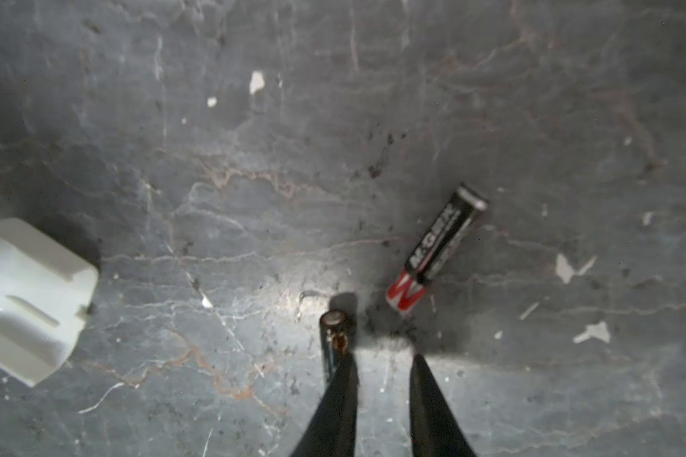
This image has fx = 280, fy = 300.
What's the range from the camera to the battery at (447, 232), in cm? Leave out the unit. -> 8.2
how long the battery at (447, 232) is, in cm? Leave out the unit. -> 4.2
